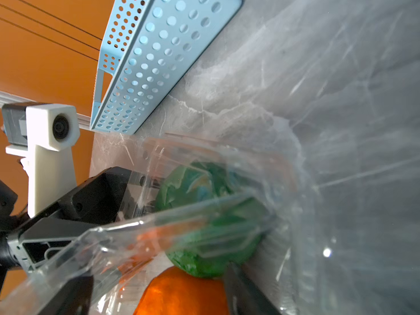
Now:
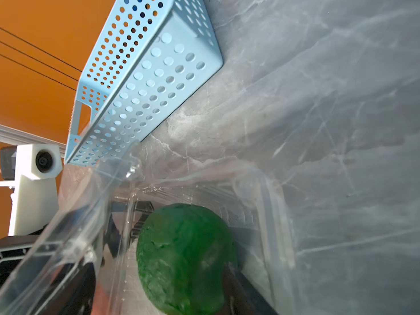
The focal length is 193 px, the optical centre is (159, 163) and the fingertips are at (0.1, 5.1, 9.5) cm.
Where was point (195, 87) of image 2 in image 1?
[212, 35]
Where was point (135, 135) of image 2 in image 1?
[153, 96]
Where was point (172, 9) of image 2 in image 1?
out of view
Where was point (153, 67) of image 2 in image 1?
[164, 15]
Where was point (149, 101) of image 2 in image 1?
[164, 56]
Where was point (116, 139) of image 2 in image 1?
[135, 101]
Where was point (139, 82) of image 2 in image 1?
[151, 34]
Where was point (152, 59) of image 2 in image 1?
[163, 5]
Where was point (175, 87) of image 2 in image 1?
[191, 37]
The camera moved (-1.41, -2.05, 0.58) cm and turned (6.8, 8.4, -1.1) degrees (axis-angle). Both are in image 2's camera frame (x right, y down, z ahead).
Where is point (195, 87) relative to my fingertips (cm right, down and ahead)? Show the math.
Match in image 1: (212, 35)
Lens distortion: small, but non-square pixels can throw off triangulation
Estimated depth ≈ 21.9 cm
Right of the camera ≈ 4.1 cm
Down from the camera ≈ -8.1 cm
Offset = (right, down, depth) - fingertips = (4.1, -8.1, 21.9) - (0.1, 5.1, 9.5) = (4.0, -13.2, 12.4) cm
If I closed now, would that point be between the fingertips? no
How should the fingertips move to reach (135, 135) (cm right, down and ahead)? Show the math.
Match in image 1: (153, 96)
Lens distortion: small, but non-square pixels can throw off triangulation
Estimated depth ≈ 28.0 cm
Right of the camera ≈ -3.5 cm
Down from the camera ≈ -3.8 cm
Offset = (right, down, depth) - fingertips = (-3.5, -3.8, 28.0) - (0.1, 5.1, 9.5) = (-3.6, -8.9, 18.5) cm
If I closed now, would that point be between the fingertips? no
